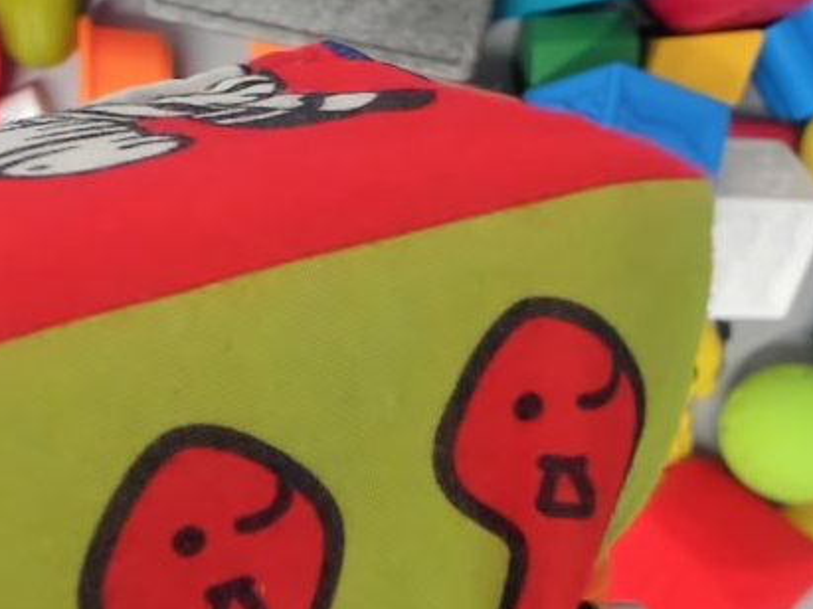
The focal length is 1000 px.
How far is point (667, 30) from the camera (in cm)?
40.5
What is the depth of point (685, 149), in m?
0.364
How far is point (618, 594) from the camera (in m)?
0.448
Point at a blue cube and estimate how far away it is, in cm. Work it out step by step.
Position in the image: (622, 97)
Endpoints: (565, 78), (724, 140)
Size in pixels = √((724 - 565)² + (140 - 78)²) = 171 px
Actual size ≈ 6.1 cm
Distance = focal length × actual size / size in pixels = 1000 × 6.1 / 171 = 35.7 cm
